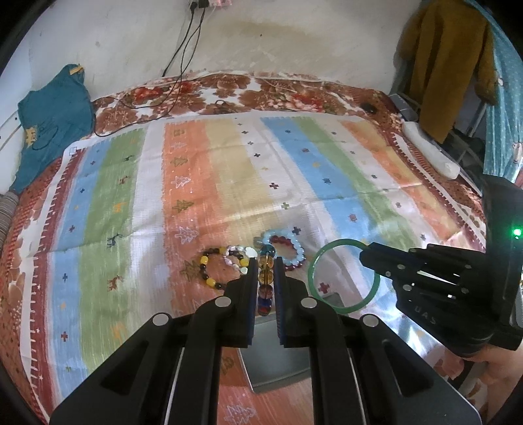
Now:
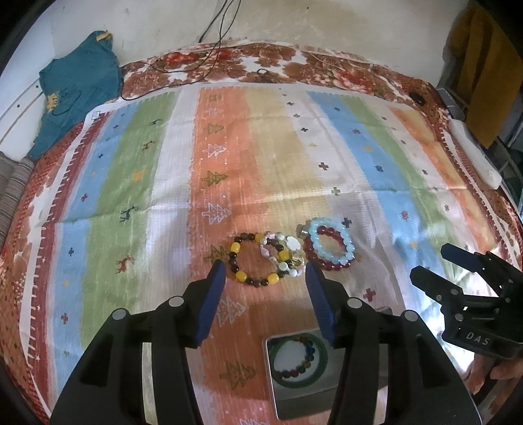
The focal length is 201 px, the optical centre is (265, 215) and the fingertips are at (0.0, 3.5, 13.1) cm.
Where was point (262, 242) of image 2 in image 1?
[225, 253]
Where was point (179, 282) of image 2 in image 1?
[162, 293]
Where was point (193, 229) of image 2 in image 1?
[169, 249]
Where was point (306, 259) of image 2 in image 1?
[263, 263]
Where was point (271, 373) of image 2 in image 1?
[243, 361]
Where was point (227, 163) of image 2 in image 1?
[192, 192]
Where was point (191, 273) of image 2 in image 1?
[171, 284]
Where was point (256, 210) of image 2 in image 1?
[219, 229]
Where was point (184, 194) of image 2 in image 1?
[159, 220]
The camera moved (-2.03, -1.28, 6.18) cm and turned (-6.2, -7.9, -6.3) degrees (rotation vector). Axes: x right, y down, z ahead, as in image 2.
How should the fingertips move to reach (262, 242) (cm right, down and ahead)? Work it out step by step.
In image 1: (225, 253)
Lens distortion: too large to triangulate
Depth ≈ 26.5 cm
Right of the camera = (x - centre x) · depth / focal length = (262 - 265) · 26.5 / 201 = -0.4 cm
Down from the camera = (y - centre y) · depth / focal length = (242 - 215) · 26.5 / 201 = 3.6 cm
From the fingertips = (right, down, depth) - fingertips = (-0.4, 3.6, 26.5) - (0.0, 3.5, 13.1) = (-0.4, 0.1, 13.4) cm
Between the fingers? no
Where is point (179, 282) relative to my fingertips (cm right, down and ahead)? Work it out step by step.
In image 1: (162, 293)
Lens distortion: too large to triangulate
Depth ≈ 22.6 cm
Right of the camera ≈ -10.7 cm
Down from the camera ≈ 8.3 cm
From the fingertips = (right, down, depth) - fingertips = (-10.7, 8.3, 22.6) - (0.0, 3.5, 13.1) = (-10.7, 4.8, 9.5) cm
Between the fingers? no
